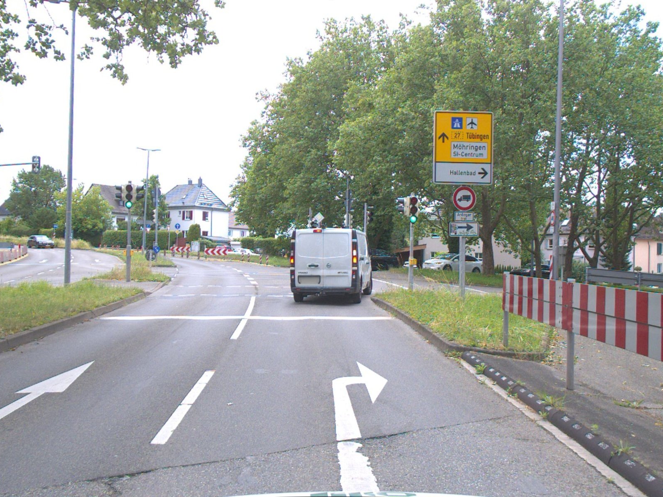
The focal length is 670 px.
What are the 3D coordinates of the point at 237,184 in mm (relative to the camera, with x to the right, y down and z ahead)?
(-9468, -6138, 67444)

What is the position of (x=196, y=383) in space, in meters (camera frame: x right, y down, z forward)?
(-1.51, 1.44, 7.50)

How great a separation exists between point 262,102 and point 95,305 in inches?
2069

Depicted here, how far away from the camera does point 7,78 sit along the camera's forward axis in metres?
14.1

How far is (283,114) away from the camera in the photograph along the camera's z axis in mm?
62971

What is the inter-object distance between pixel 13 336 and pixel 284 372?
4777mm

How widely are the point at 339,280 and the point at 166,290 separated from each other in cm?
811

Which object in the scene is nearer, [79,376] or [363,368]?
[79,376]

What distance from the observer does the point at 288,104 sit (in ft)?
192

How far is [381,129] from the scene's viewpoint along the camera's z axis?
4294 cm

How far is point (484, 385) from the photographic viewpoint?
24.8 feet

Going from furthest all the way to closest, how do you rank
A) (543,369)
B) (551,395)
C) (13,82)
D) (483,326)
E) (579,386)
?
1. (13,82)
2. (483,326)
3. (543,369)
4. (579,386)
5. (551,395)

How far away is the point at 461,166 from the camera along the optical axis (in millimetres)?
16735

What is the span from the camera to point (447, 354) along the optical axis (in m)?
9.73

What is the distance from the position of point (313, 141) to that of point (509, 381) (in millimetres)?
53375

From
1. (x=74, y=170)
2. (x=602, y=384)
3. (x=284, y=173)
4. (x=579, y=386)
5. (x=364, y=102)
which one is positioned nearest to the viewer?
(x=579, y=386)

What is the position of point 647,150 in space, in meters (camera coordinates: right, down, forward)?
(17.70, -5.21, 37.55)

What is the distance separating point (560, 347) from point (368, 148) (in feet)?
88.1

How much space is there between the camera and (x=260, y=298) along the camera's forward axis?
63.6ft

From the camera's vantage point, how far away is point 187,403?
6.66m

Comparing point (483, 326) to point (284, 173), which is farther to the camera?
point (284, 173)

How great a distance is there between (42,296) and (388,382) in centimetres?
1072
